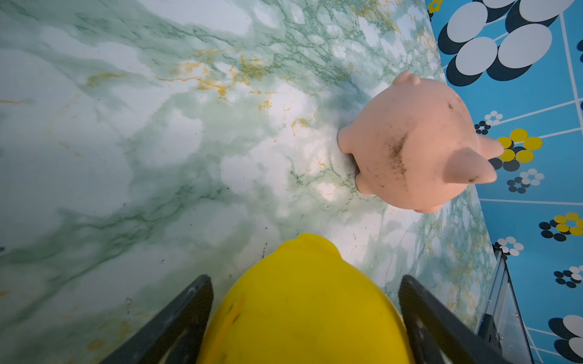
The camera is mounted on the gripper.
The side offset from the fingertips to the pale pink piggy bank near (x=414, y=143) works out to 8.1 cm to the right.
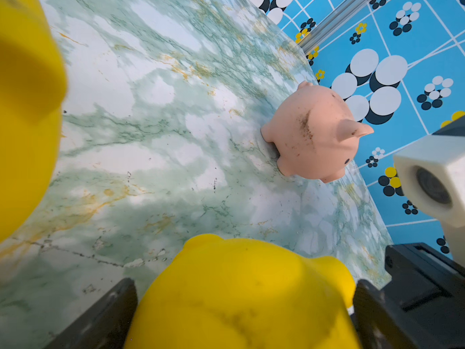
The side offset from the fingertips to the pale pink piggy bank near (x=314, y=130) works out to 8.5 cm to the right.
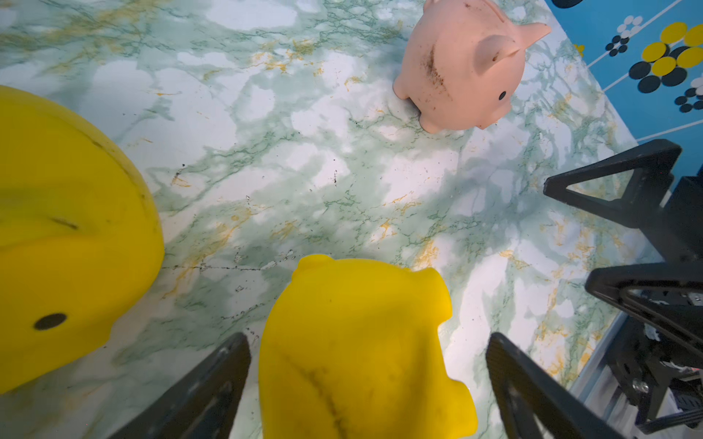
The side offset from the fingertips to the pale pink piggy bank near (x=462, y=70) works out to 8.4 cm to the right.
